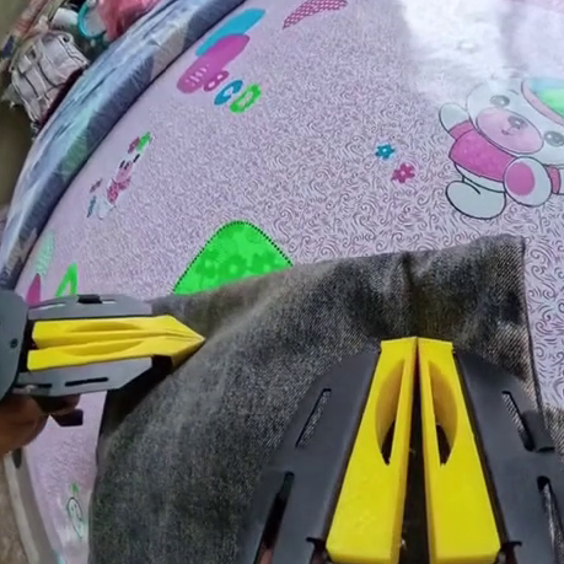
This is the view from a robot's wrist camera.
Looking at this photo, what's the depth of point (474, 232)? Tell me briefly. The camera is separated from point (474, 232) by 17.7 centimeters.
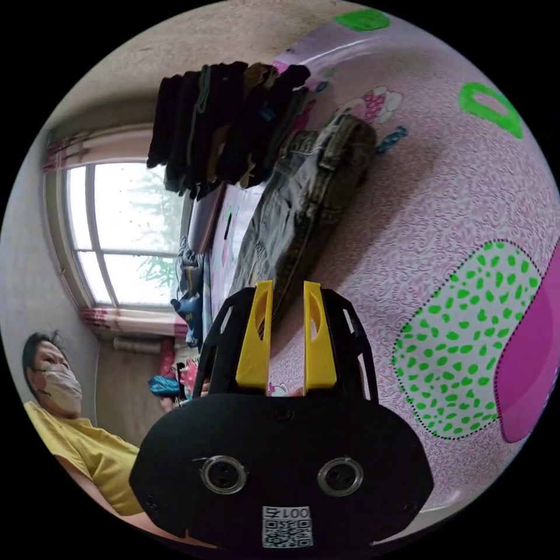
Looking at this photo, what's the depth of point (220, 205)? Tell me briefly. The camera is separated from point (220, 205) by 114.2 centimeters.
